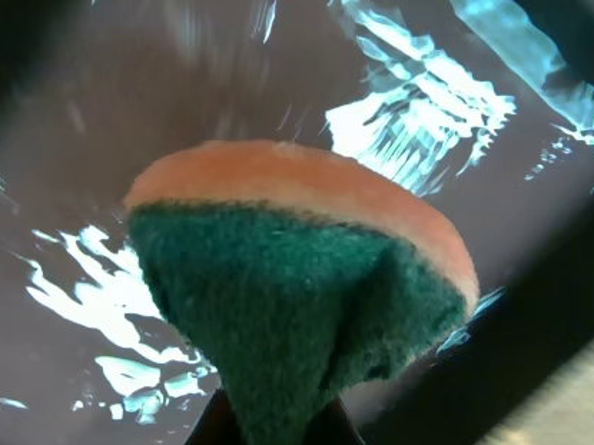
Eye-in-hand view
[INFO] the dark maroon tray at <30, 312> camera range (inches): 6.5
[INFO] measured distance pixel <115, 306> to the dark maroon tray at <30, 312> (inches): 1.2
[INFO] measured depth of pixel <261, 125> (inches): 5.8
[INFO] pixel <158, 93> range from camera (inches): 5.5
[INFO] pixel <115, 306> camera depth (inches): 6.6
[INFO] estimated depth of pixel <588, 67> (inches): 5.9
